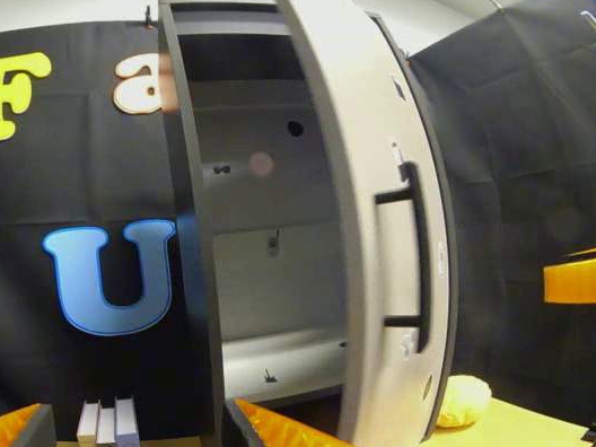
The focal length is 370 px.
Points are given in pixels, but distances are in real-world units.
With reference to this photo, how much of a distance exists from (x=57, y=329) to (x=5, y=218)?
0.326m

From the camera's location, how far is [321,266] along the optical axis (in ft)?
2.419

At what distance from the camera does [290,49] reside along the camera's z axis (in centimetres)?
57.6

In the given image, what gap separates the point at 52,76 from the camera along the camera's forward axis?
72.7 cm

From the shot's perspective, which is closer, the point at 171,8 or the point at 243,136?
the point at 171,8

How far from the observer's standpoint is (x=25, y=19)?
0.740 meters

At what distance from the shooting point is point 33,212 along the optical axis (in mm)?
649

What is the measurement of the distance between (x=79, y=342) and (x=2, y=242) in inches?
12.93

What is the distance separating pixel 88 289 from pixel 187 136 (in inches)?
20.66

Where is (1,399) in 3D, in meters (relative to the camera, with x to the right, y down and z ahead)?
(-0.654, 0.502, 0.548)

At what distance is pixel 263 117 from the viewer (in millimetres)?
732

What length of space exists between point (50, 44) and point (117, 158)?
491mm

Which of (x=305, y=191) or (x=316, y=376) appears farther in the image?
(x=305, y=191)

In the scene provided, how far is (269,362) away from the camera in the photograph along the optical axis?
1.748ft

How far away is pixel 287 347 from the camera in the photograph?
616 mm

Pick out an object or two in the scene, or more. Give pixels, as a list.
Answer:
- cabinet door (366,199)

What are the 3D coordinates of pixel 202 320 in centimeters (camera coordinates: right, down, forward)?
(-11.0, 13.3, 41.1)

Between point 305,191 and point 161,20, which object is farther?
point 305,191
